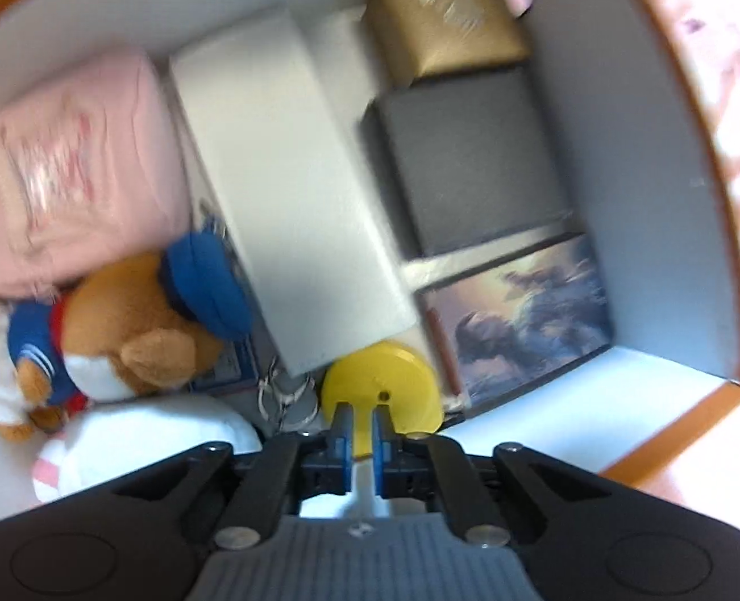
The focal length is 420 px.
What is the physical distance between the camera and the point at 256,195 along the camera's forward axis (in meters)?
0.19

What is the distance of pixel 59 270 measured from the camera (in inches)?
6.66

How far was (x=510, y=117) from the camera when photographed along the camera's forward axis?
192mm

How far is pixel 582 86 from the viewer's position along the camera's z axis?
0.545 feet

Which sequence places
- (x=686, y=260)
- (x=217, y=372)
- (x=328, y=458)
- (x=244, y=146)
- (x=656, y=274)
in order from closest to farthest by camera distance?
(x=328, y=458) → (x=686, y=260) → (x=656, y=274) → (x=244, y=146) → (x=217, y=372)

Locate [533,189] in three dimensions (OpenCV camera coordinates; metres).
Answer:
(0.081, -0.055, 0.196)

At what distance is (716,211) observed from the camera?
113 millimetres

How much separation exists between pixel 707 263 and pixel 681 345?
0.159 ft

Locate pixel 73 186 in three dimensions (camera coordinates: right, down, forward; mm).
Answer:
(-136, -54, 156)

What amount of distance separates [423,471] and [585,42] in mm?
186

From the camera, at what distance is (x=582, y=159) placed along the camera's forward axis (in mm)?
193

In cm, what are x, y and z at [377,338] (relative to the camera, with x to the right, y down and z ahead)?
(0.4, 1.9, 20.8)

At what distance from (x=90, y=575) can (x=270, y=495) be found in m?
0.04

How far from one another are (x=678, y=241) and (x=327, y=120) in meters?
0.17

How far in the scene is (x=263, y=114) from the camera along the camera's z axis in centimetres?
18.8

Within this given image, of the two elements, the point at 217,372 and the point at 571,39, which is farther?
the point at 217,372

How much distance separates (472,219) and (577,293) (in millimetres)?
76

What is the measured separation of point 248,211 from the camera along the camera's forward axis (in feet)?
0.63

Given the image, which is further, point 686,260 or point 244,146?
point 244,146

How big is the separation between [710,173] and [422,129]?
0.13m

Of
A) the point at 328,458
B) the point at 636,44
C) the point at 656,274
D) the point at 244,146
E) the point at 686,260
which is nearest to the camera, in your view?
the point at 328,458

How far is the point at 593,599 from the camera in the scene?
0.04 m
